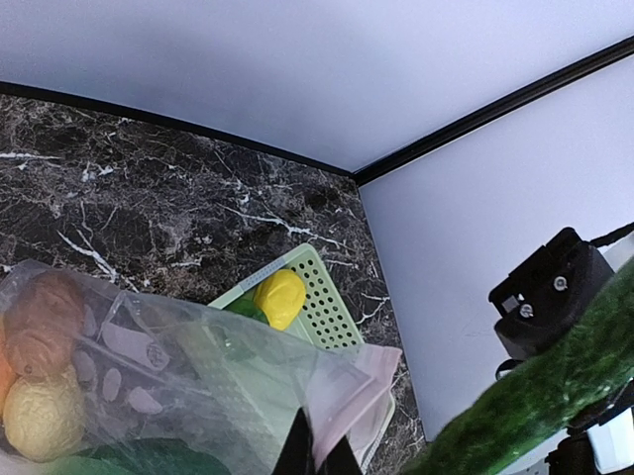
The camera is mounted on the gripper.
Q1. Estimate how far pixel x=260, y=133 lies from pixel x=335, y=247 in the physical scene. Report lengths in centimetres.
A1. 25.7

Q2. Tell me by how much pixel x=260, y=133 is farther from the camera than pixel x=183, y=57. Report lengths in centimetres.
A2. 21.6

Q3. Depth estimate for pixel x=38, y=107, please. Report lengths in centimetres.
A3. 29.1

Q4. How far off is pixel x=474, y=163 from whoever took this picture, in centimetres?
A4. 70.7

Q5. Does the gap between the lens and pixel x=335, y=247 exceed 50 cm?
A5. yep

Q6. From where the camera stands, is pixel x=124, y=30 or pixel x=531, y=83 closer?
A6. pixel x=124, y=30

